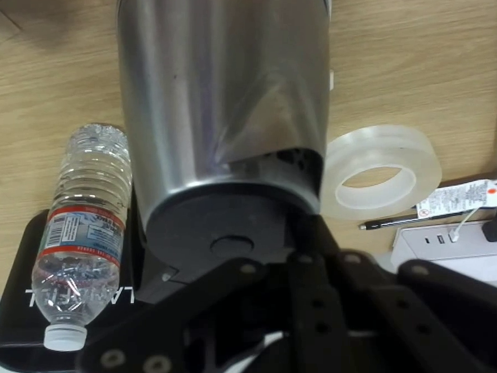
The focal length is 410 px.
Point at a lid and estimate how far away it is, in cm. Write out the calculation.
Location: (65, 335)
Edges: (44, 336), (85, 338)
Span in pixels = √((85 − 44)² + (338 − 336)²) = 41 px
Actual span ≈ 2.8 cm
Distance from the camera = focal length × actual span ÷ span in pixels = 410 × 2.8 ÷ 41 = 28.0 cm
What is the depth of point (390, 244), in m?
0.609
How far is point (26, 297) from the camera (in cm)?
42.8
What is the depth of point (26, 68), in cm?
33.5
